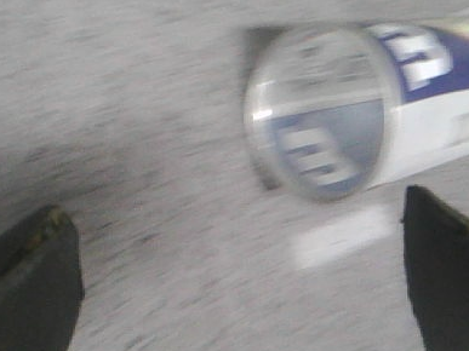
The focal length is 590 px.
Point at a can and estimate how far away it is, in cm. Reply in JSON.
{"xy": [392, 111], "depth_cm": 21.7}
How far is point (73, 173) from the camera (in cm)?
20.8
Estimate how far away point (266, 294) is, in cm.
25.3
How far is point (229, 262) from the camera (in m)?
0.24
